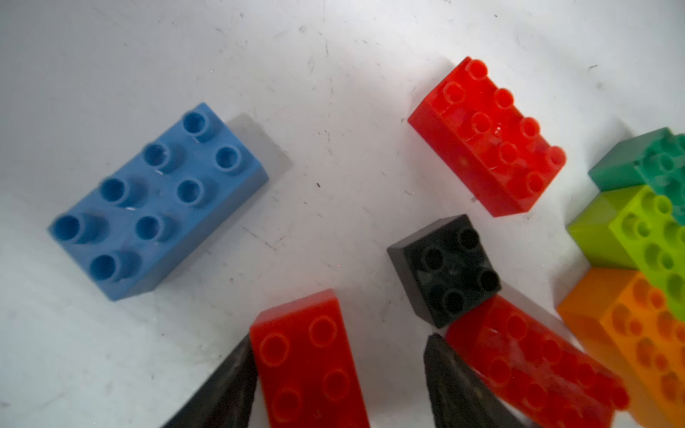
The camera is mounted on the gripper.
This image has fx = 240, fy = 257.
Operator: Which way should the gripper drift, right or left, to bump into the orange brick at (614, 312)?
Robot: Right
Operator: Counting sideways only, which of the blue brick at (139, 223) or the orange brick at (614, 312) sits farther from the left side of the frame?
Robot: The orange brick
Operator: If the robot's rightward approach in the camera view was meant to end in line with the blue brick at (139, 223), which error did it make, overshot or stopped short?
Robot: Overshot
